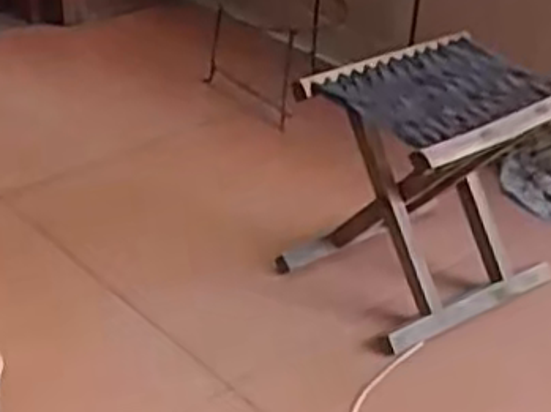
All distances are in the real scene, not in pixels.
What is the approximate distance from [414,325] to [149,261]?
0.424 meters

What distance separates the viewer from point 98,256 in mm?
1463

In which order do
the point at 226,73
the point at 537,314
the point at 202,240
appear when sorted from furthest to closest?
the point at 226,73 > the point at 202,240 > the point at 537,314

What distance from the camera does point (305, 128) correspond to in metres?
1.804

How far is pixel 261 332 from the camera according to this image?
1.289 metres

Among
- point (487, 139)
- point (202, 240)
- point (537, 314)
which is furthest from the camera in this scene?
point (202, 240)

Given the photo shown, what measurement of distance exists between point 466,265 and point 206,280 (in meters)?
0.386

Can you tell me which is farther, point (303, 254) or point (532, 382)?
point (303, 254)

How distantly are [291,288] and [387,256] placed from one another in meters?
0.151

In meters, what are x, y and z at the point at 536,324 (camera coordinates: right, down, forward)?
(0.348, 0.159, 1.315)

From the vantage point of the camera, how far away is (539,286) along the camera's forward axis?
139.5 cm

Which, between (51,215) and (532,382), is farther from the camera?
(51,215)

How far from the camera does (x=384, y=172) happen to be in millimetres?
1294

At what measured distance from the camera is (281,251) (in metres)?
1.476

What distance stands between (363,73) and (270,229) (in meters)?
0.303

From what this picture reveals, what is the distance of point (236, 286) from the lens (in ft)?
4.606

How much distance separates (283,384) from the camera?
1.213m

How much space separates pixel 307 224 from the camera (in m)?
1.491

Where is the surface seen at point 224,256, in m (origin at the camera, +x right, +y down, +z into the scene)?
(-0.077, 0.078, 1.472)

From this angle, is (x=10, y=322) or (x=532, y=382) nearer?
(x=532, y=382)

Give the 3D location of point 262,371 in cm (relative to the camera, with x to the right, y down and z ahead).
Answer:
(-1.6, 21.3, 122.9)

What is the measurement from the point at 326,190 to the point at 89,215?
383mm

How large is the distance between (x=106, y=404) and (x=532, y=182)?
0.845 metres
